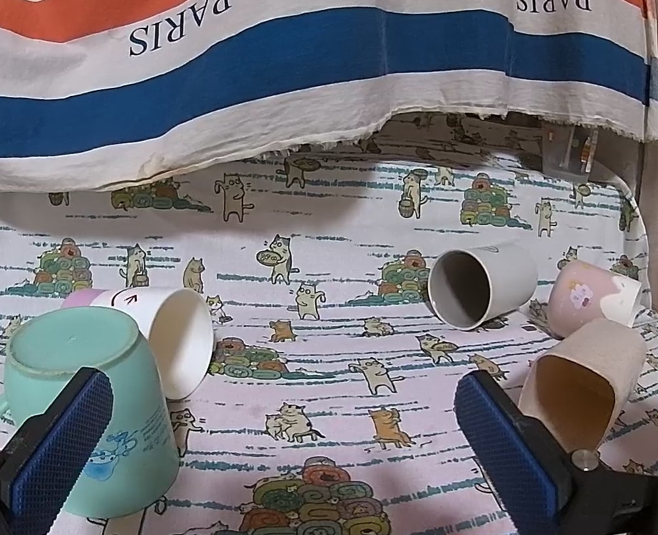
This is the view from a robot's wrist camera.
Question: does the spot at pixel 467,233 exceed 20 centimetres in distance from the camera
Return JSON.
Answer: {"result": true}

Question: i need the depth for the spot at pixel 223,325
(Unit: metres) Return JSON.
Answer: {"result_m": 0.377}

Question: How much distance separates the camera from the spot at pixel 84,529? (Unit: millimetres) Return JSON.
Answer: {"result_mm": 146}

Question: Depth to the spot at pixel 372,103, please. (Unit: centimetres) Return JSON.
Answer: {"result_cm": 33.0}

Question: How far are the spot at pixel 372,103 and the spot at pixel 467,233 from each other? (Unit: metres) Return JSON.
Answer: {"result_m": 0.213}

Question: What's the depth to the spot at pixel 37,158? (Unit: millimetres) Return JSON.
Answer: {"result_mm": 298}

